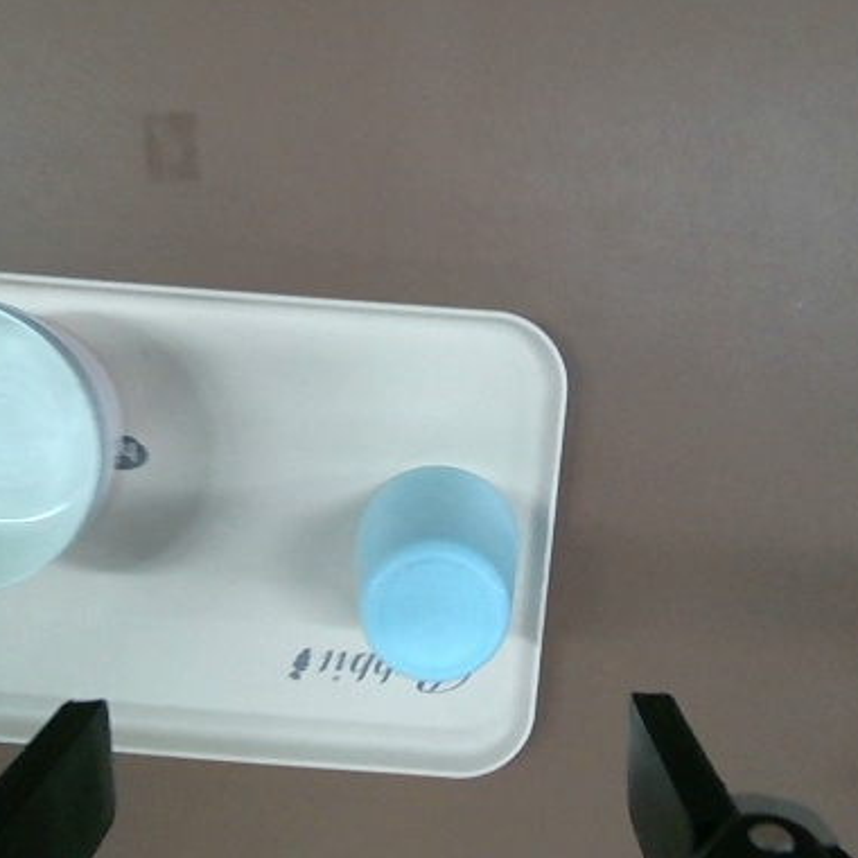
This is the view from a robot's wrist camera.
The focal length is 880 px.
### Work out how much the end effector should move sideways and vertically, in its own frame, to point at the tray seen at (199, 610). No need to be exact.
10 centimeters left, 7 centimeters down

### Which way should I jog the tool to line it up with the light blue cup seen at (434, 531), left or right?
Right

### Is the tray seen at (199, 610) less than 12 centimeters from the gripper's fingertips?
No

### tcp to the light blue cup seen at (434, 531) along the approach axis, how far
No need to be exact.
17 centimeters

